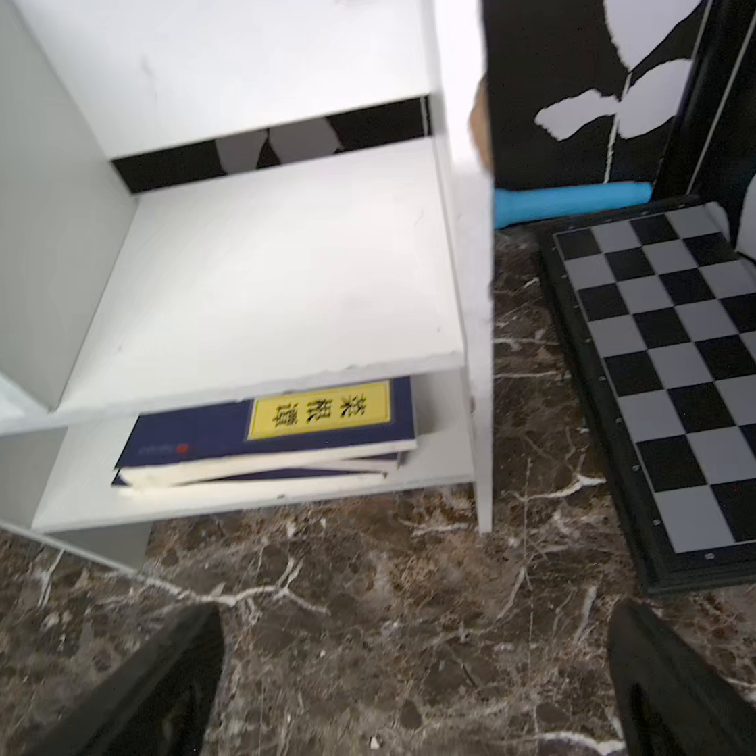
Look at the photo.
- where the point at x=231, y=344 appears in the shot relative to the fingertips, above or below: above
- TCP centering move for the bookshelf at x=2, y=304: 16.5 centimetres left and 2.6 centimetres up
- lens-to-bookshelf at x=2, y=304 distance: 18.3 centimetres
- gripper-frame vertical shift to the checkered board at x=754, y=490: 13.8 centimetres down
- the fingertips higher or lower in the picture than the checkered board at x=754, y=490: lower
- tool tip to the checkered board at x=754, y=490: 34.8 centimetres
